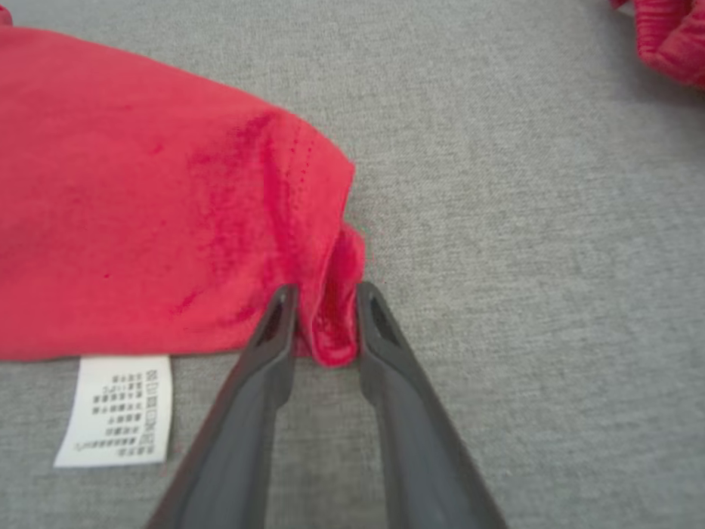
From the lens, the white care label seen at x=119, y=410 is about 9.0 centimetres away.
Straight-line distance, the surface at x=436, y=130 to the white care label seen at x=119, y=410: 13.0 centimetres.
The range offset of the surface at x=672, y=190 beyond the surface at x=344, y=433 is 3.4 centimetres.
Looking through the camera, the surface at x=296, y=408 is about 9.2 centimetres away.
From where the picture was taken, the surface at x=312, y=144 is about 10.0 centimetres away.
